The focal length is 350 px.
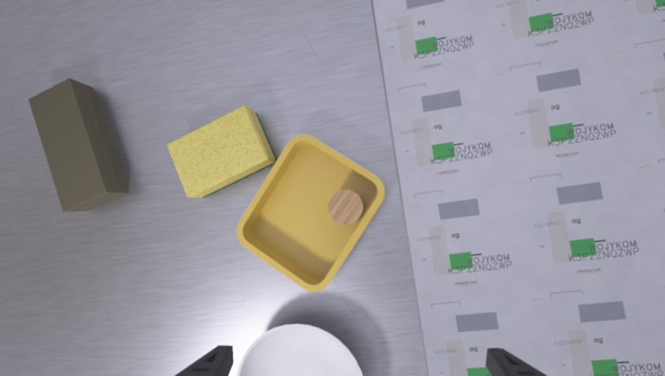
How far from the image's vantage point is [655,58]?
1059 millimetres

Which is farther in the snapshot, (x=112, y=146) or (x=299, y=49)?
(x=112, y=146)

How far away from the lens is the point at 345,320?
336 millimetres

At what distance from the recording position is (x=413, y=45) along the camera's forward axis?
1.178m

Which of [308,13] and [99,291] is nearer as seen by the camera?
[308,13]

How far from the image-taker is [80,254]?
1.267 feet

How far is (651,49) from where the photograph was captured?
3.485ft

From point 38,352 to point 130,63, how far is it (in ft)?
1.096

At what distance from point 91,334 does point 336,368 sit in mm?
268

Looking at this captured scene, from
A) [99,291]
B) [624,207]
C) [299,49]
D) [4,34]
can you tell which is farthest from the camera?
[624,207]

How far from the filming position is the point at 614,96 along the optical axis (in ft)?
3.518

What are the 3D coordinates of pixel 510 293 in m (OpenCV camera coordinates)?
(0.554, 0.327, 1.093)

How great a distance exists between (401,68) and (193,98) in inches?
37.13

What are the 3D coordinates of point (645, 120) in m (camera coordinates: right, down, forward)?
(0.937, -0.203, 1.056)

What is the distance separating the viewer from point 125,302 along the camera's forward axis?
375 mm

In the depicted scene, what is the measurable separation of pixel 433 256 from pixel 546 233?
34.7 centimetres

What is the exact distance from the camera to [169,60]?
0.380 metres
